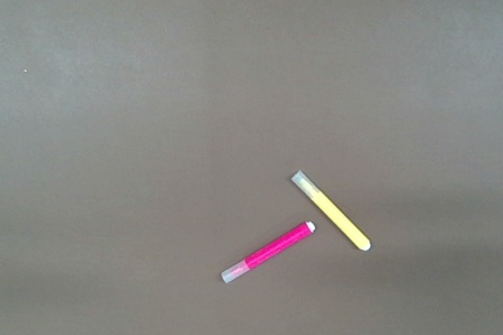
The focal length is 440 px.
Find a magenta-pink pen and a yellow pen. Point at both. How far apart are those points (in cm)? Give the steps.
Magenta-pink pen: pixel (305, 228), depth ≈ 54.8 cm
Yellow pen: pixel (313, 192), depth ≈ 53.9 cm
Gap across the image ≈ 4.6 cm
Depth gap = 54.8 - 53.9 = 0.9 cm
Total distance = √(gap across the image² + depth gap²) = √(4.6² + 0.9²) = 4.7 cm
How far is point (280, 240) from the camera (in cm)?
55.4
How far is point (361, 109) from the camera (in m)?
0.53
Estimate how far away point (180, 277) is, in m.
0.57
